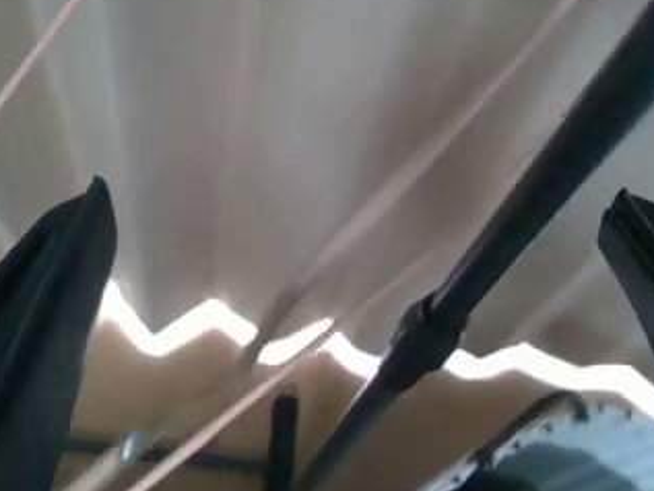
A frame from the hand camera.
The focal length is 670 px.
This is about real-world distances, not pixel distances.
Q1. Checking: how far is the spot at <426, 234> from the spot at <423, 395>? A rough figure will do. Tell me briefly.
A1. approx 32 cm

Q2. Checking: how far is the spot at <289, 106> from the spot at <607, 302>? A rough figure will do. Tell me briefly.
A2. approx 57 cm

Q3. Checking: how far is the spot at <178, 153> from the spot at <172, 444>? A rough figure will do. Tell me briefly.
A3. approx 50 cm

